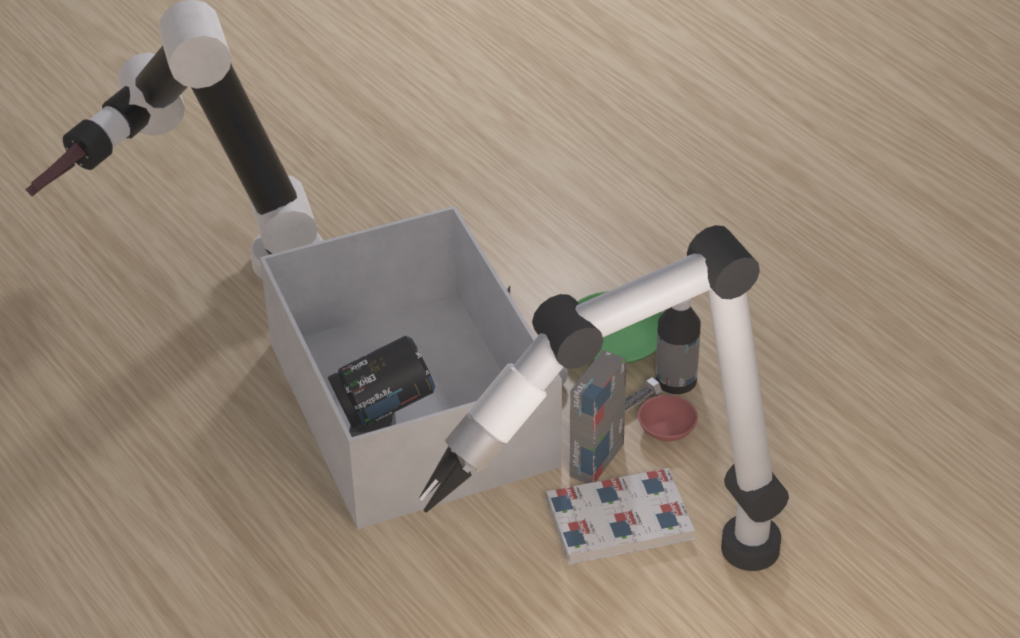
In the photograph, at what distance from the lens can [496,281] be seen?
2.87 meters

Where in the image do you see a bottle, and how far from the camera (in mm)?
(677, 348), 2870 mm

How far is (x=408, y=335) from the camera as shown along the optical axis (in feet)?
9.93

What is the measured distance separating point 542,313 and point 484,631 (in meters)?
0.51

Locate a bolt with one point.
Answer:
(644, 392)

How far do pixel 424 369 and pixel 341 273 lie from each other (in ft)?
0.96

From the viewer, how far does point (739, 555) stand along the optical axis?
8.737ft

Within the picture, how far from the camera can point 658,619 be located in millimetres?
2623

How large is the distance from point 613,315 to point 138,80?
1.02 m

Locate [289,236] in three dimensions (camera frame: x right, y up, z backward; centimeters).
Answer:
(-33.3, 12.5, -306.5)

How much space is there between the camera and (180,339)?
9.951ft

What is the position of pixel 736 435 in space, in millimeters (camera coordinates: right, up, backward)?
(282, -145, -2521)

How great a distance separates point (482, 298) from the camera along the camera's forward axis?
2961 millimetres

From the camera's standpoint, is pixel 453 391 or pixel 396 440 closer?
pixel 396 440

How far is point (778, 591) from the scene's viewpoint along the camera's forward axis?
2655mm

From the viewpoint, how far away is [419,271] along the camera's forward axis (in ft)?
9.96

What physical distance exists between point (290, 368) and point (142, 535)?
334 mm

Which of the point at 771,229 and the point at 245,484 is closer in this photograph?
the point at 245,484

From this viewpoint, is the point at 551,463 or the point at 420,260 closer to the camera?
the point at 551,463
